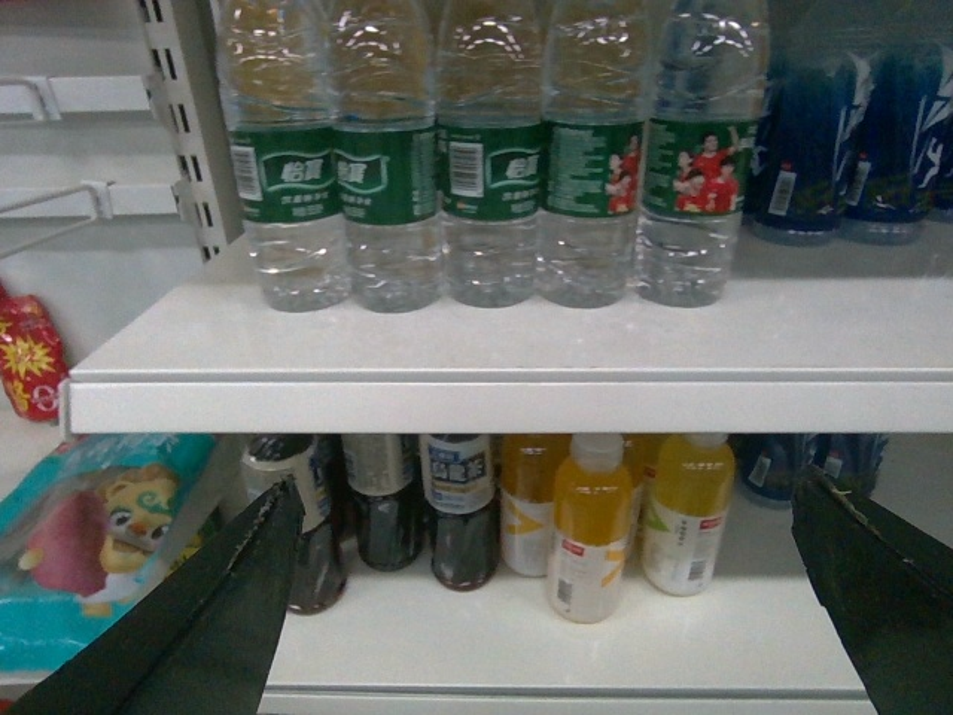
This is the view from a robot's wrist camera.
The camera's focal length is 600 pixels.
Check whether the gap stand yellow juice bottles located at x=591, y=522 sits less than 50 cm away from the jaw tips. yep
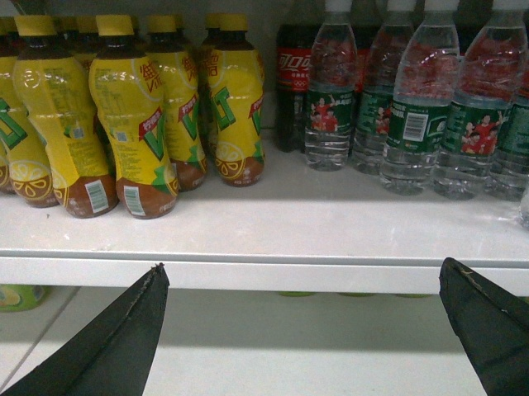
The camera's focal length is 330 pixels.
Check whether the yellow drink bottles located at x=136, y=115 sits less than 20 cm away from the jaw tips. nope
